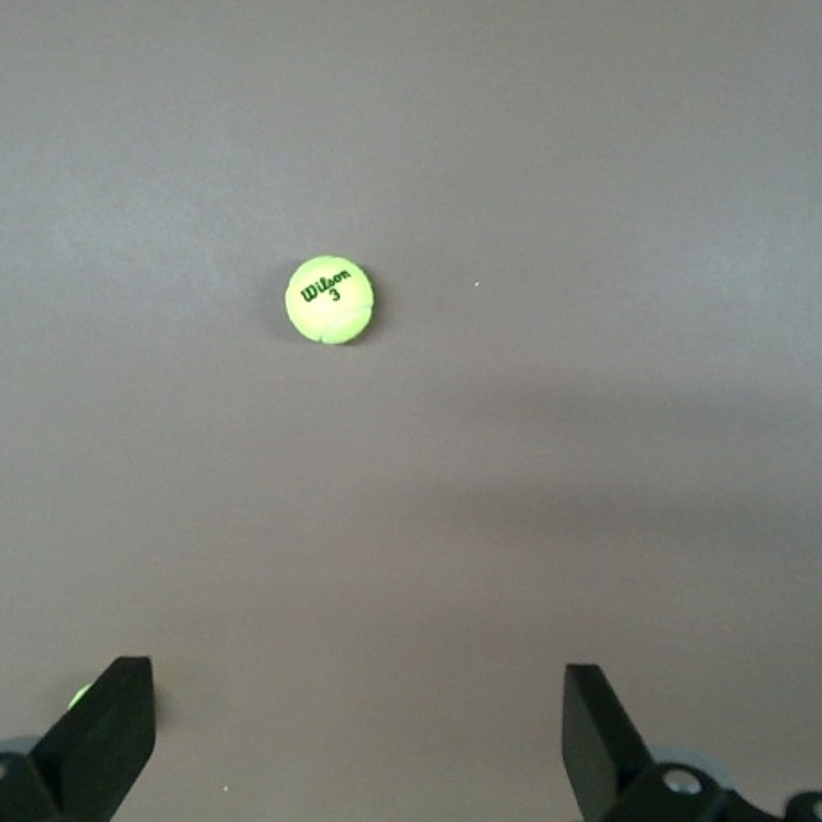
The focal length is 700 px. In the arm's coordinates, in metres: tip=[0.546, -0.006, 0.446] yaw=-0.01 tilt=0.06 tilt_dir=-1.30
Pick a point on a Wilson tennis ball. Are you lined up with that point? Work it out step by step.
Wilson tennis ball: pixel (331, 292)
Going straight down, the gripper lands at: (383, 436)
Offset right in the picture ≈ -0.035 m
Offset up in the picture ≈ 0.120 m
Picture right, in the arm's axes = (cos(yaw), sin(yaw)) = (cos(-0.01), sin(-0.01)) = (1.000, -0.010)
Picture up, in the arm's axes = (-sin(yaw), cos(yaw)) = (0.010, 1.000)
Move = offset right × picture right + offset up × picture up = -0.035 × (1.000, -0.010) + 0.120 × (0.010, 1.000) = (-0.034, 0.120) m
Goal = tip + move = (0.546, -0.006) + (-0.034, 0.120) = (0.512, 0.114) m
Distance to move = √((-0.034)² + 0.120²) = 0.125 m
Lined up (within 0.02 m)? 0.125 ≥ 0.02, so no
